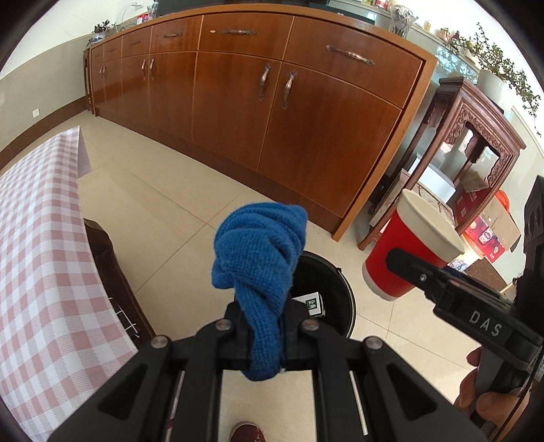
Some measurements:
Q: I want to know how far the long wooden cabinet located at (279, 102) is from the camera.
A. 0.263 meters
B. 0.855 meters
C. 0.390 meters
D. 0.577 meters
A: D
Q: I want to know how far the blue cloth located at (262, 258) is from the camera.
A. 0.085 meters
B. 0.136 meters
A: A
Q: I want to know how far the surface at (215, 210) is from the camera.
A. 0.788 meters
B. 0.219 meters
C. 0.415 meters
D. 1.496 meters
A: A
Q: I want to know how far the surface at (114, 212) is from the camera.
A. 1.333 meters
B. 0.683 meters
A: B
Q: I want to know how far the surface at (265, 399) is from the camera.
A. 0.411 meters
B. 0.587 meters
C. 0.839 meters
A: A
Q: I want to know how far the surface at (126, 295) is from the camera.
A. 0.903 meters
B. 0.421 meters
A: B
